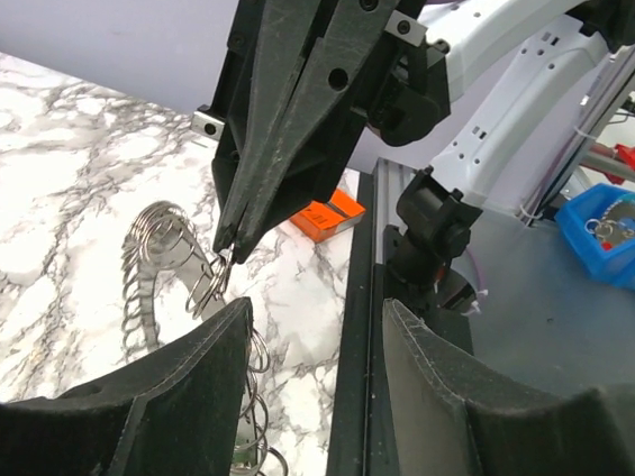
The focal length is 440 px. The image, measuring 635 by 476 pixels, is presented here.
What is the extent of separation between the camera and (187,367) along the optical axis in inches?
3.47

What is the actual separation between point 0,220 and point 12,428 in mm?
520

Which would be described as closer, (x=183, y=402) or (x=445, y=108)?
(x=183, y=402)

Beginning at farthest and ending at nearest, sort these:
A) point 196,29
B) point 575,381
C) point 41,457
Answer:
point 196,29
point 575,381
point 41,457

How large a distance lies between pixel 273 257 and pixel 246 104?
351mm

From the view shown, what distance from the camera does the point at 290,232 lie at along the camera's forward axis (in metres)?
0.591

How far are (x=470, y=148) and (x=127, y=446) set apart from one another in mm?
459

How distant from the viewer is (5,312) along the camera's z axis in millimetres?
390

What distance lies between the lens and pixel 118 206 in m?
0.536

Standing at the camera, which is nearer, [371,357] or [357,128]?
[357,128]

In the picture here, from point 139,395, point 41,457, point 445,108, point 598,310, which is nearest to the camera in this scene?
point 41,457

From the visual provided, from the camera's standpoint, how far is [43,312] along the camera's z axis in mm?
400

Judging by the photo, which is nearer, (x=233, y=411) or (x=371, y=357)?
(x=233, y=411)

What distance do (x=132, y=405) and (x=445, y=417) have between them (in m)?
0.046

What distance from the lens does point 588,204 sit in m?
0.772

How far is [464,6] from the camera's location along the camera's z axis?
0.327m

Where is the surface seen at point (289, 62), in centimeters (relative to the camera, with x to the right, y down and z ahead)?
(-1.1, -6.8, 17.2)

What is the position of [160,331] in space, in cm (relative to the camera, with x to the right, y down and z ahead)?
(-14.9, 8.9, 41.8)

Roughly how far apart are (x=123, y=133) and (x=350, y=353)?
464 mm

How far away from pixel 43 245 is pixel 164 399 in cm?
46.3

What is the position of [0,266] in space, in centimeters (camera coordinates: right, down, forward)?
(-30.0, 2.7, 42.4)

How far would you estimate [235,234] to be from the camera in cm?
15.6

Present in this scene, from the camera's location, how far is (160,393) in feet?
0.240
